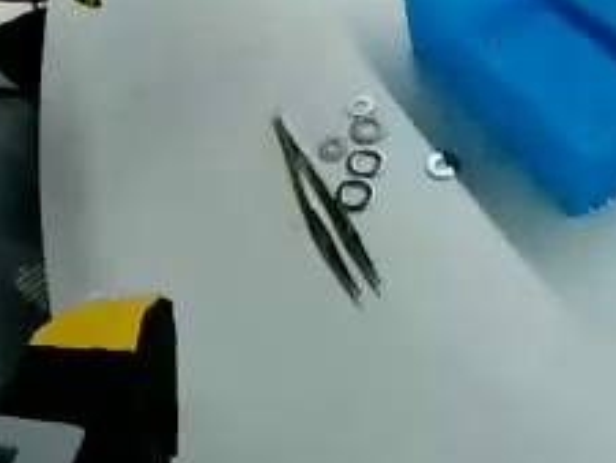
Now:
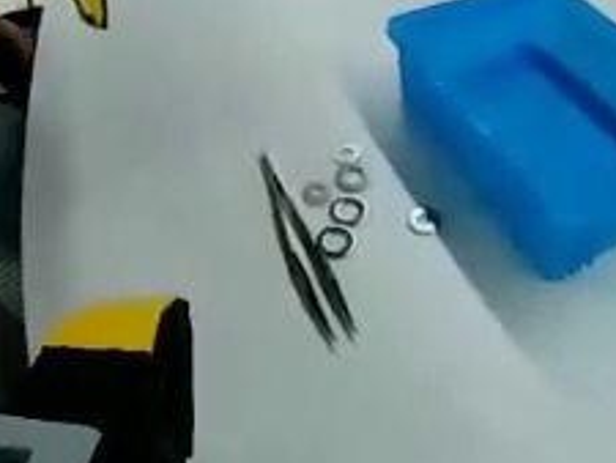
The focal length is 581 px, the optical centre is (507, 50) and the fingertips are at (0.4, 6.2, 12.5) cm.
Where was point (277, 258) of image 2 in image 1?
[297, 217]
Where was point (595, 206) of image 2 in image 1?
[615, 137]
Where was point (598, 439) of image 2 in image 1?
out of view
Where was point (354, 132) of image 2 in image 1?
[367, 84]
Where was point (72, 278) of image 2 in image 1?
[92, 263]
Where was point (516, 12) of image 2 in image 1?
out of view
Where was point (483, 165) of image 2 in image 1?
[498, 106]
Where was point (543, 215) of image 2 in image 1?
[563, 150]
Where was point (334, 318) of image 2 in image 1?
[357, 272]
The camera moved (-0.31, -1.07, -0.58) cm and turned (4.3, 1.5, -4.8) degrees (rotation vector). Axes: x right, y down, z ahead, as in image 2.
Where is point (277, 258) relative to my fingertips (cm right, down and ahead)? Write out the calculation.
Match in image 1: (297, 217)
Lens distortion: too large to triangulate
Depth by eye ≈ 24.4 cm
Right of the camera ≈ -10.7 cm
Down from the camera ≈ 9.7 cm
From the fingertips = (right, down, depth) - fingertips = (-10.7, 9.7, 24.4) - (0.4, 6.2, 12.5) = (-11.1, 3.5, 11.9) cm
Between the fingers? no
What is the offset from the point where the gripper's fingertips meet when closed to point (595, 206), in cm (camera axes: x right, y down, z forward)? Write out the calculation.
Match in image 1: (615, 137)
Lens distortion: too large to triangulate
Depth by eye ≈ 22.3 cm
Right of the camera ≈ 3.5 cm
Down from the camera ≈ 6.2 cm
From the fingertips = (right, down, depth) - fingertips = (3.5, 6.2, 22.3) - (0.4, 6.2, 12.5) = (3.1, 0.0, 9.8) cm
Between the fingers? no
